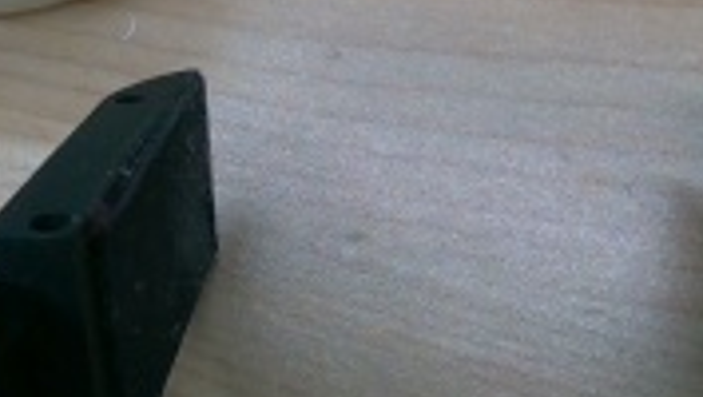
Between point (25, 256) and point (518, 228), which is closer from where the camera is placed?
point (25, 256)

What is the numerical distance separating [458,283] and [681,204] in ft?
0.099

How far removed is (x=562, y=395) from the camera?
99 mm

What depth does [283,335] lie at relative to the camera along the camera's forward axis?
0.339 feet

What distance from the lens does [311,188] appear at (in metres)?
0.110

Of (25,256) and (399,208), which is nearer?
(25,256)

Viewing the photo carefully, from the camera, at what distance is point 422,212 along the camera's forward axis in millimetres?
108

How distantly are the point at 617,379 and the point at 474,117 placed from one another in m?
0.037

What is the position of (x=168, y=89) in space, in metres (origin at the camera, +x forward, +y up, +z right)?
(0.089, 0.011, -0.019)

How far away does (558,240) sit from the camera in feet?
0.347

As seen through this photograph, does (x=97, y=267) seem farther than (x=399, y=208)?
No

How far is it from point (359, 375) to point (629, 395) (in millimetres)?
31

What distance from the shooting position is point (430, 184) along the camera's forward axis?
109mm

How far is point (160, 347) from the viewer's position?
0.266 ft

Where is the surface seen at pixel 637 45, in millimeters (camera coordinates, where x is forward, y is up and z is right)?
(116, 21, 40)

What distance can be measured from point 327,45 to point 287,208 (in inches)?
0.96

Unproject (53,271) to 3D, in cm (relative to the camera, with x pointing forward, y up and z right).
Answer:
(6.6, -0.5, -2.2)

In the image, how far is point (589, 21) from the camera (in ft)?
0.386

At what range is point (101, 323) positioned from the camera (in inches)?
2.70
